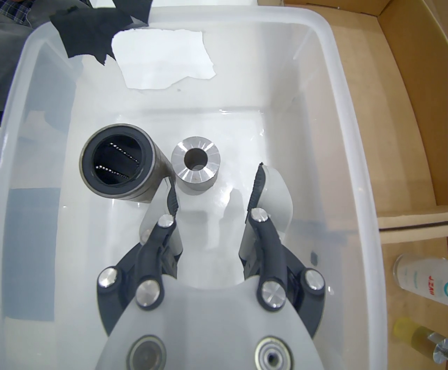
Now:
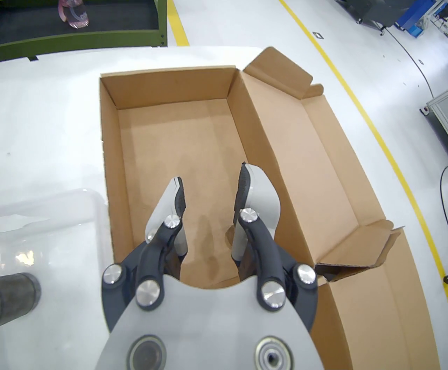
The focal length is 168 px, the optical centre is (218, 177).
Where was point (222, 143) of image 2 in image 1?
[377, 60]
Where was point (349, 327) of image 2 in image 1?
out of view
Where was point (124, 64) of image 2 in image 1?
out of view
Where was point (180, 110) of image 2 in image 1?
[328, 15]
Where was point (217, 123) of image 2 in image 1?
[369, 39]
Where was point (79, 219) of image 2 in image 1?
[225, 101]
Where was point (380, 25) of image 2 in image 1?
out of view
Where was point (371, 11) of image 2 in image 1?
out of view
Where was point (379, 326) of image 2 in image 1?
out of view
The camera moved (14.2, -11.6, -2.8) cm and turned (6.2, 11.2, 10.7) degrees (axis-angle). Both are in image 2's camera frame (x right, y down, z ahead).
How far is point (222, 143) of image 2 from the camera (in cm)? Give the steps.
Match in image 1: (377, 60)
Lens distortion: too large to triangulate
Estimated depth ≈ 29.9 cm
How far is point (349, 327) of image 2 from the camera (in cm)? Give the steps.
Match in image 1: out of view, so can't triangulate
Estimated depth ≈ 17.9 cm
